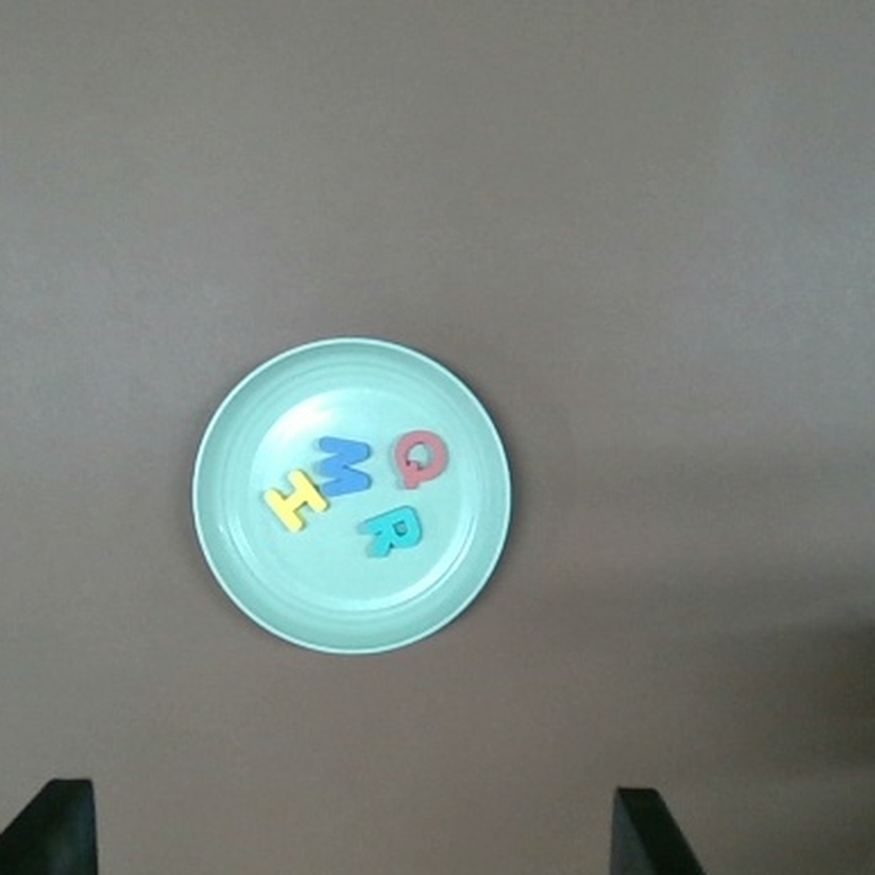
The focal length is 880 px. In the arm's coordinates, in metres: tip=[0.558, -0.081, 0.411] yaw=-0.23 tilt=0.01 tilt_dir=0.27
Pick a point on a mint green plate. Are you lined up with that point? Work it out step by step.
Mint green plate: pixel (381, 567)
Going straight down, the gripper lands at: (392, 542)
Offset right in the picture ≈ -0.007 m
Offset up in the picture ≈ -0.017 m
Picture right, in the arm's axes = (cos(yaw), sin(yaw)) = (cos(-0.23), sin(-0.23)) = (0.974, -0.228)
Picture up, in the arm's axes = (-sin(yaw), cos(yaw)) = (0.228, 0.974)
Move = offset right * picture right + offset up * picture up = -0.007 * (0.974, -0.228) + (-0.017) * (0.228, 0.974) = (-0.011, -0.015) m
Goal = tip + move = (0.558, -0.081) + (-0.011, -0.015) = (0.547, -0.096) m
Length of the move = sqrt((-0.011)^2 + (-0.015)^2) = 0.019 m
Lined up (within 0.02 m)? 0.019 < 0.02, so yes
